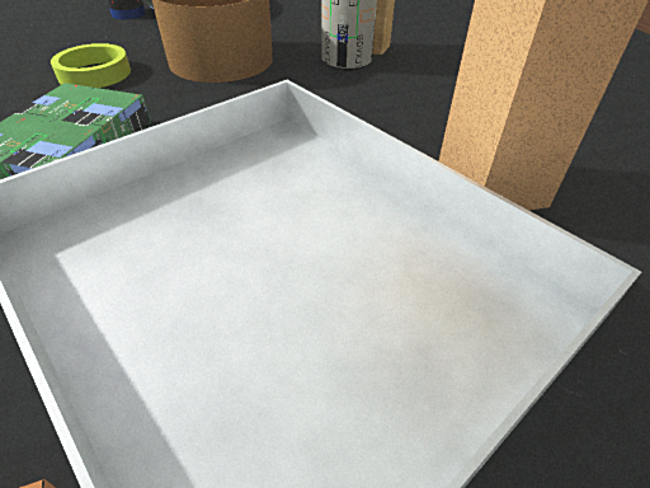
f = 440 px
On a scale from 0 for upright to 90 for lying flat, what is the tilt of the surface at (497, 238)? about 2°
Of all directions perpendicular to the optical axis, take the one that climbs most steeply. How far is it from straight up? about 44°
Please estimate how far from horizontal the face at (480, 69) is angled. about 90°
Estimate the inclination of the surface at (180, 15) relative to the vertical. about 0°
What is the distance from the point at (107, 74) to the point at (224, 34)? about 6.5 inches
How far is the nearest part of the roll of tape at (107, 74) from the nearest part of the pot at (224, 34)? about 2.0 inches
